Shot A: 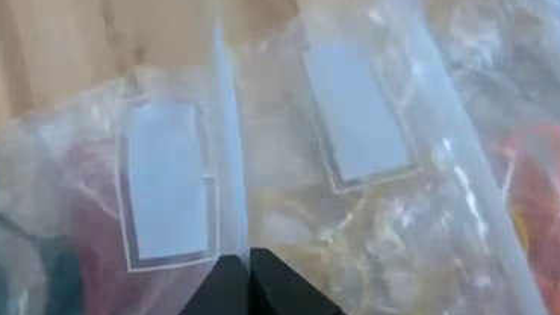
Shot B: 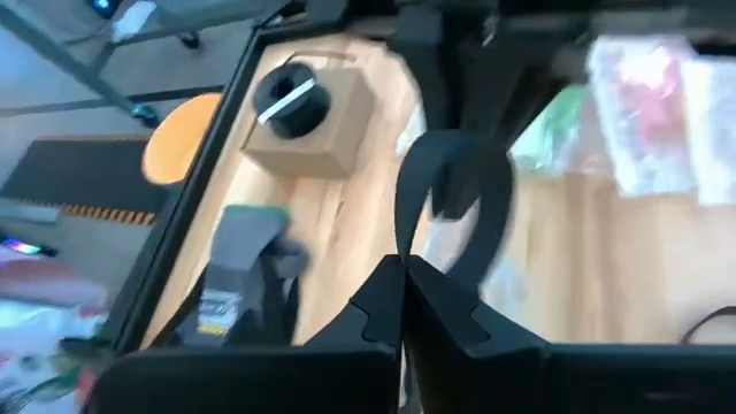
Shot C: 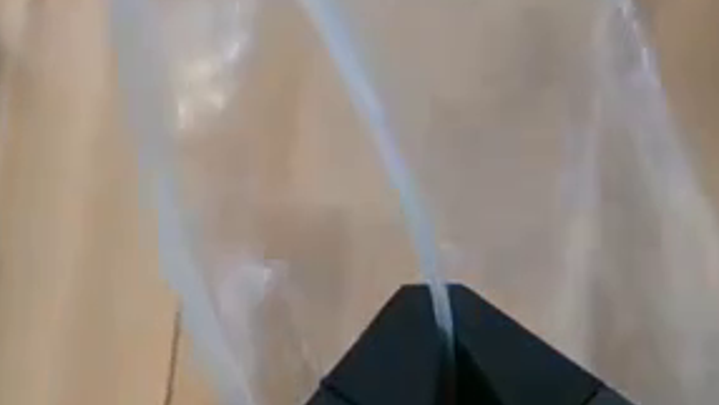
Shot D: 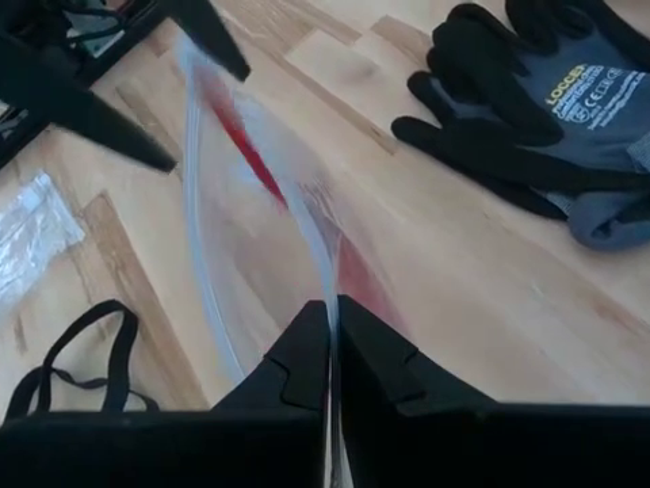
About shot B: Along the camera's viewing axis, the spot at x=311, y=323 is 0.33 metres out.
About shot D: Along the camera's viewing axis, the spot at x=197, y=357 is 0.31 metres out.
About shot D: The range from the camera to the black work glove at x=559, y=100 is 0.28 metres.
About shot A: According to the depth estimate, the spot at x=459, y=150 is 0.16 metres from the camera.
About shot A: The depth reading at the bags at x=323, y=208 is 0.16 metres.
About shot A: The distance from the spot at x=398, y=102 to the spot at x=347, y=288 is 0.06 metres.
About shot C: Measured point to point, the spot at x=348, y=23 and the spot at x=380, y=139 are 0.04 metres apart.
